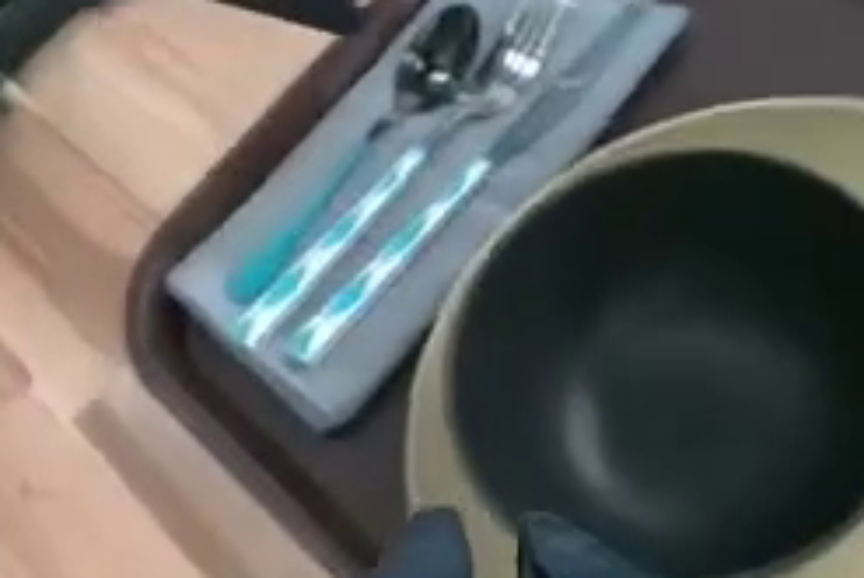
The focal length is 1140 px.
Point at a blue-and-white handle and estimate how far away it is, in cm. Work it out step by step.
Position in the image: (320, 334)
Opposite edges: (293, 359), (489, 163)
Apparent span = √((489 − 293)² + (359 − 163)²) = 277 px
Physical span ≈ 12.1 cm
Distance from the camera = focal length × physical span / apparent span = 1140 × 12.1 / 277 = 49.8 cm
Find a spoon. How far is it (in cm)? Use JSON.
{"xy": [442, 47], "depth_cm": 52.7}
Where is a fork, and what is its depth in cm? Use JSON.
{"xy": [529, 29], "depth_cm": 52.2}
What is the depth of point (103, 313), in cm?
56.6
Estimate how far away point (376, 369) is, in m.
0.475
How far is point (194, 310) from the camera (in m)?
0.522
